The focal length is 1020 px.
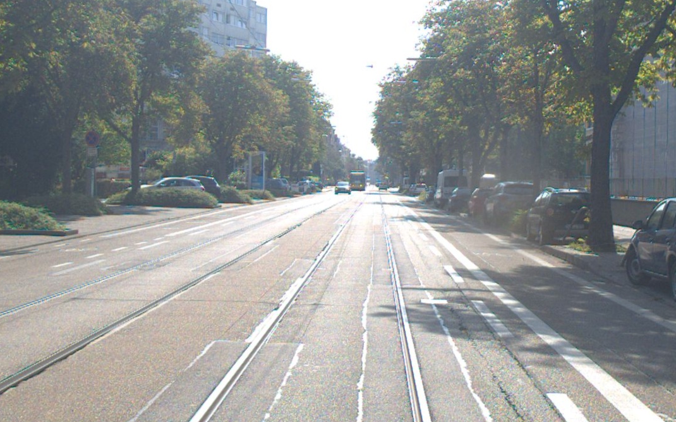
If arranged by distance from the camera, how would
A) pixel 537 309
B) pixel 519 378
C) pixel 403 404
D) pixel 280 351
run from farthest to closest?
pixel 537 309 → pixel 280 351 → pixel 519 378 → pixel 403 404

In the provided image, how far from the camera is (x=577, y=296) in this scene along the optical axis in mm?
15062

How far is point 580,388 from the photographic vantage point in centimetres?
764

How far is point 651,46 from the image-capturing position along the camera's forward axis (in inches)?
956

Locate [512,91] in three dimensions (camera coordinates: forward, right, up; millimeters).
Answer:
(35486, 6120, 3988)

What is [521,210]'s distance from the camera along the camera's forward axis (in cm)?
3299

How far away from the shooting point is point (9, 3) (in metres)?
26.5

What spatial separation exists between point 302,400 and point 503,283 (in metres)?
9.21

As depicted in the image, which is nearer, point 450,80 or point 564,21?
point 564,21

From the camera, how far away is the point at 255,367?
28.3 feet

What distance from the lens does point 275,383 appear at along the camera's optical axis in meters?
7.85

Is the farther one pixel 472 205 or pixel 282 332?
pixel 472 205

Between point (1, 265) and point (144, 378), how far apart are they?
12.5m

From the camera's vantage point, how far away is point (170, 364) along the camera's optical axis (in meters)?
8.64

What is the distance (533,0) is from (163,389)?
20.5 metres

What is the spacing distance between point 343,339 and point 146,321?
2432mm

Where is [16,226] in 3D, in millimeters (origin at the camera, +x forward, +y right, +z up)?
(27827, -8581, -389)

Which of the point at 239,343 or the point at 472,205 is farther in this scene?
the point at 472,205

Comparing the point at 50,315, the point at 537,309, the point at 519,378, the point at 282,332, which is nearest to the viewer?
the point at 519,378

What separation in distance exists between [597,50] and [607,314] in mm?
11667

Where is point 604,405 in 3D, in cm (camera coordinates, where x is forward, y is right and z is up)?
(720, 189, -132)

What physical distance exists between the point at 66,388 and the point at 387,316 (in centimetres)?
500

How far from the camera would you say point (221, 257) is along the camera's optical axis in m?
20.9
